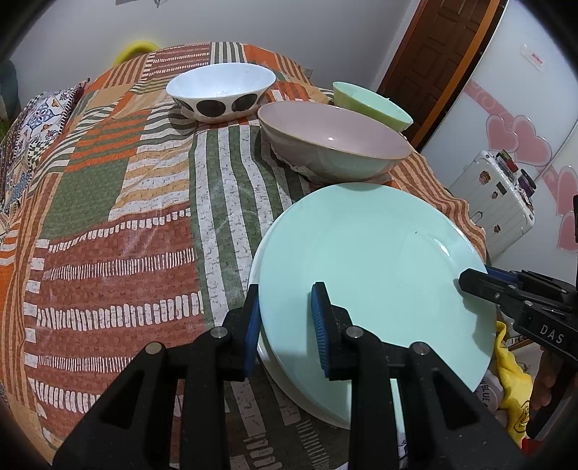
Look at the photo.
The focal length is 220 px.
Input: If you stretched a string from pixel (327, 282) straight to the patchwork cloth at (108, 217), how long would it be?
A) 10.2 centimeters
B) 19.4 centimeters
Output: B
Input: If you stretched a string from pixel (294, 146) straight to the green plate at (376, 268), how long would it be?
A) 18.6 centimeters
B) 6.4 centimeters
C) 10.9 centimeters
Output: C
Input: If you stretched a string from pixel (425, 262) straight to pixel (391, 82), how long would it be?
A) 137.3 centimeters
B) 227.2 centimeters
Output: B
Input: If you stretched a string from pixel (130, 230) straight to pixel (172, 179), how long would it be?
A) 13.0 centimeters
B) 6.1 centimeters
Output: B
Input: Which one is closer to the lens, pixel (220, 66) or the patchwork cloth at (108, 217), in this image?
A) the patchwork cloth at (108, 217)
B) pixel (220, 66)
Output: A
